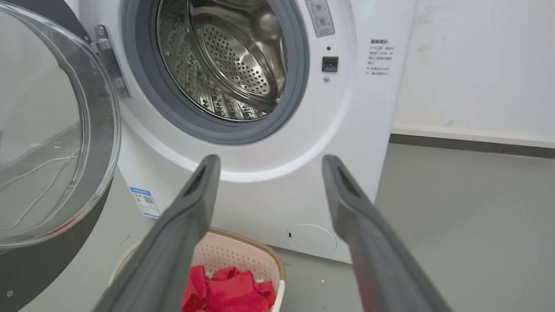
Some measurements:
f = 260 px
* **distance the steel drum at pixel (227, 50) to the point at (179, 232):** 0.81 meters
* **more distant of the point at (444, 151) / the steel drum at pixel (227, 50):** the point at (444, 151)
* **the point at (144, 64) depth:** 0.49 meters
